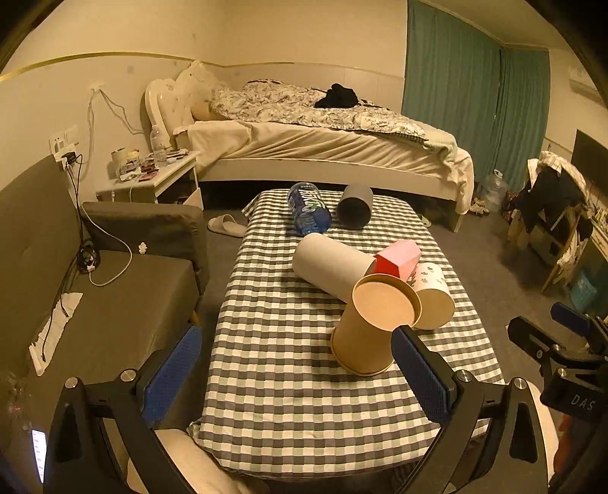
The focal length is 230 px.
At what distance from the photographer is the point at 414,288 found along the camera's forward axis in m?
0.271

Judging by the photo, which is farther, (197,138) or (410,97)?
(410,97)

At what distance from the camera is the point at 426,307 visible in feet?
0.848

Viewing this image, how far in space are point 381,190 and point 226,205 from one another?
1079 millimetres

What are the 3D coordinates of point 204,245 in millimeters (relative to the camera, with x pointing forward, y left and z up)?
(724, 296, 49)

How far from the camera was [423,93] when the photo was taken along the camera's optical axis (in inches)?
77.11

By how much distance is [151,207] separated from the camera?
2.168 ft

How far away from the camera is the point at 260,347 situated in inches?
10.16

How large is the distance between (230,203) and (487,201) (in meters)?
2.580

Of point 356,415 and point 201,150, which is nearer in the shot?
point 356,415

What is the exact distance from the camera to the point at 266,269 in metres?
0.358

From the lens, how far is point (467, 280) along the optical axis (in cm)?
107.6

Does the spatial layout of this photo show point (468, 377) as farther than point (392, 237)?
No

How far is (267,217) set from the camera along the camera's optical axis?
1.546 feet

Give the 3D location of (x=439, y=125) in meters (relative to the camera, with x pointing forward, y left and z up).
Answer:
(2.184, -1.837, 1.714)

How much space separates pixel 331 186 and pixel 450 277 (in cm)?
112.3

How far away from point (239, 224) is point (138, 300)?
2.949 feet

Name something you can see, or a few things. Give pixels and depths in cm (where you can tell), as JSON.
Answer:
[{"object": "grey sofa", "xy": [94, 296]}, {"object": "checked table", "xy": [281, 365], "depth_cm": 24.0}, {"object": "nightstand", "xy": [154, 182], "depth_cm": 77.3}, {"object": "brown paper cup", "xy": [370, 326], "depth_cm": 19.2}]
